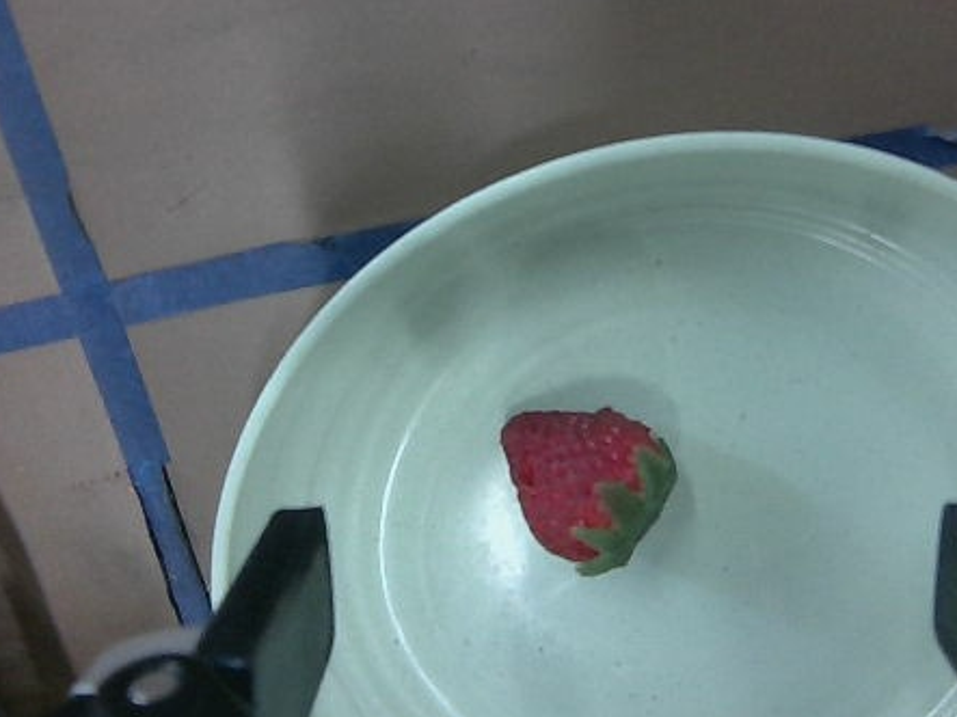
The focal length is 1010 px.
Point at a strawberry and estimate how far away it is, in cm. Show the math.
Position in the image: (592, 476)
Edges: (504, 426), (649, 523)
Size in the image = √((649 − 504)² + (523 − 426)²) = 174 px
Real size ≈ 3.4 cm
Distance = focal length × real size ÷ size in the image = 1010 × 3.4 ÷ 174 = 19.7 cm
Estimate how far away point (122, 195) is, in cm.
19.9
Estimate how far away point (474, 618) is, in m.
0.225
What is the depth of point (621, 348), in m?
0.206
